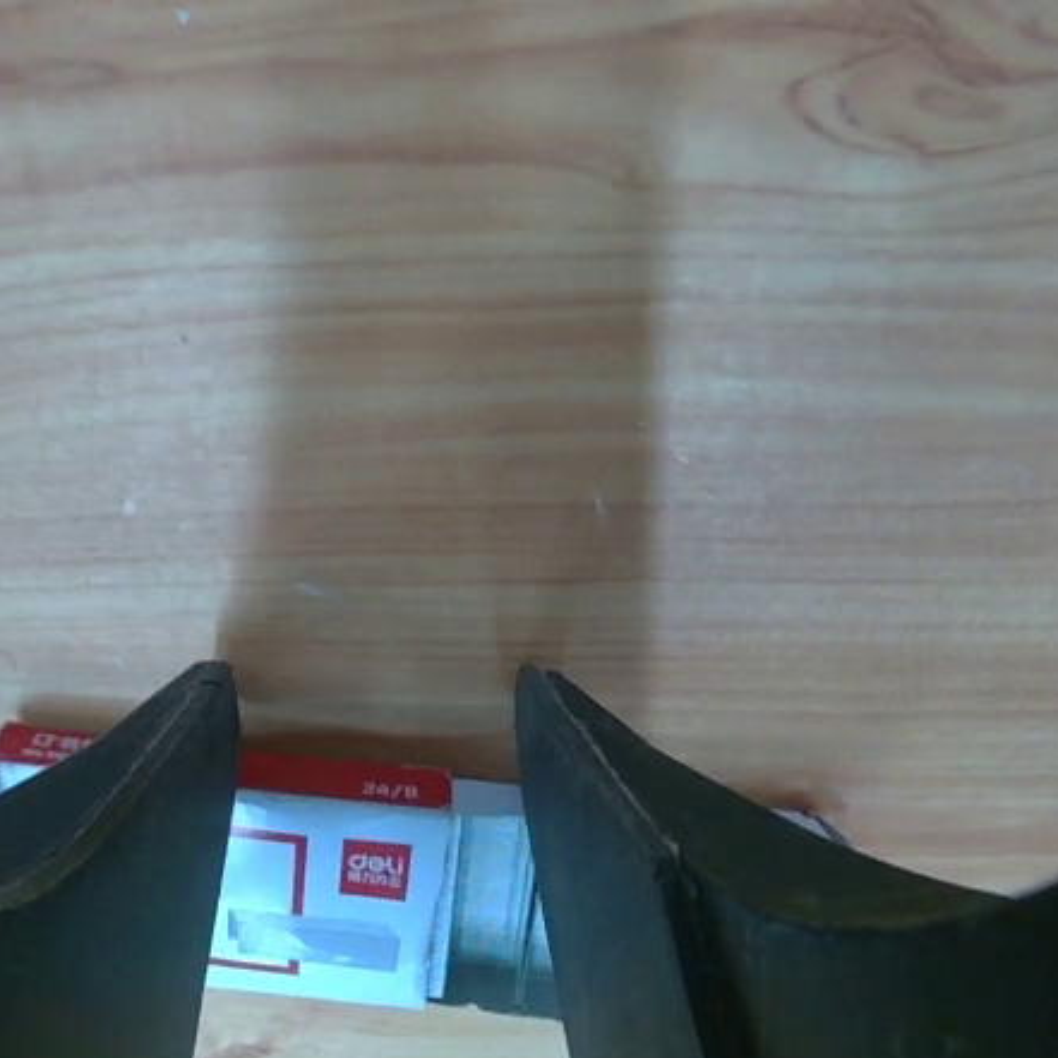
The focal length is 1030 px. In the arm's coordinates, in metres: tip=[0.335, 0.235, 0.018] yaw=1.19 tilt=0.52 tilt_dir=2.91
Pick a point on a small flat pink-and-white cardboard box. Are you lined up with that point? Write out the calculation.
Small flat pink-and-white cardboard box: at (332, 900)
Spot straight below the gripper: (352, 684)
Error right in the picture ≈ -0.003 m
Error up in the picture ≈ -0.030 m
Picture right, in the arm's axes = (cos(yaw), sin(yaw)) = (cos(1.19), sin(1.19)) = (0.372, 0.928)
Picture up, in the arm's axes = (-sin(yaw), cos(yaw)) = (-0.928, 0.372)
Move = error right × picture right + error up × picture up = -0.003 × (0.372, 0.928) + (-0.030) × (-0.928, 0.372) = (0.027, -0.014) m
Goal = tip + move = (0.335, 0.235) + (0.027, -0.014) = (0.362, 0.221) m
Distance to move = √(0.027² + (-0.014)²) = 0.030 m
Lined up (within 0.02 m)? 0.030 ≥ 0.02, so no
